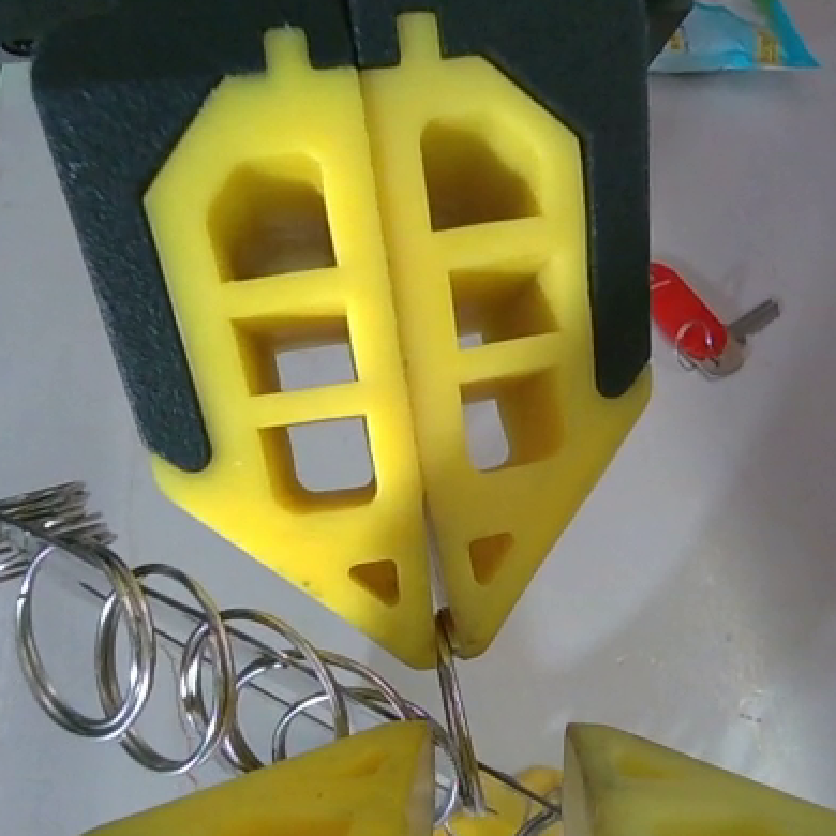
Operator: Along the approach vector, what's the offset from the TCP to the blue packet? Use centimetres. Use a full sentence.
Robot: The remaining forward travel before the fingers are even with the blue packet is 37.6 centimeters.
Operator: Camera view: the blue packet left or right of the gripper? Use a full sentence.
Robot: Relative to the gripper, the blue packet is on the right.
